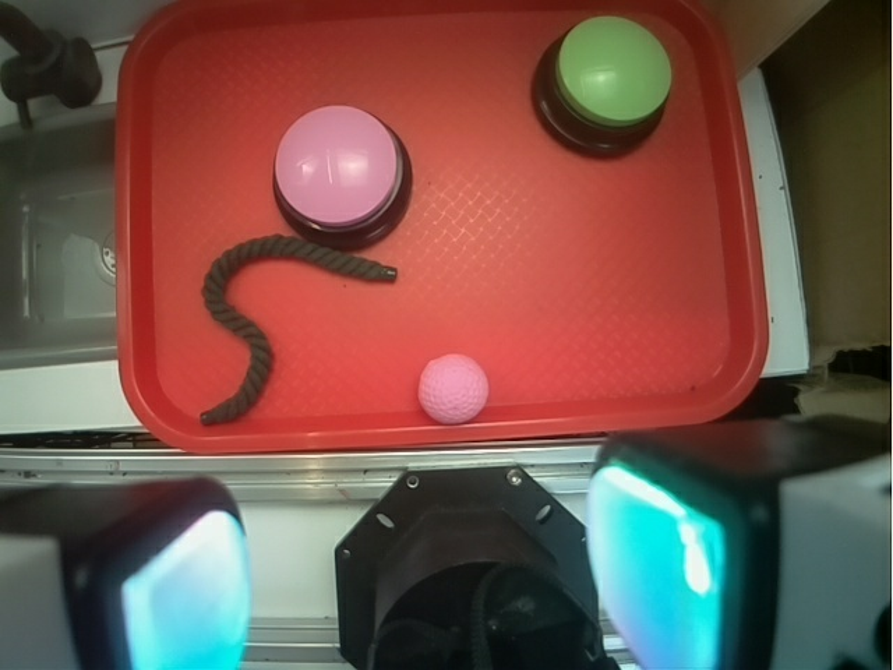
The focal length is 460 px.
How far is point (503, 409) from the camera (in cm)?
28.5
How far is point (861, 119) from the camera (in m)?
0.248
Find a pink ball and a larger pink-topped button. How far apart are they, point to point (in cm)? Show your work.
Pink ball: at (454, 385), depth ≈ 26.8 cm
Larger pink-topped button: at (336, 165), depth ≈ 26.1 cm
Gap across the image ≈ 14.3 cm
Depth gap = 26.8 − 26.1 = 0.7 cm
Straight-line distance = √(gap across the image² + depth gap²) = √(14.3² + 0.7²) = 14.3 cm
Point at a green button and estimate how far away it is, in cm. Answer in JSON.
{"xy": [613, 69], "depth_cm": 27.0}
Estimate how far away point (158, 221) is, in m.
0.291
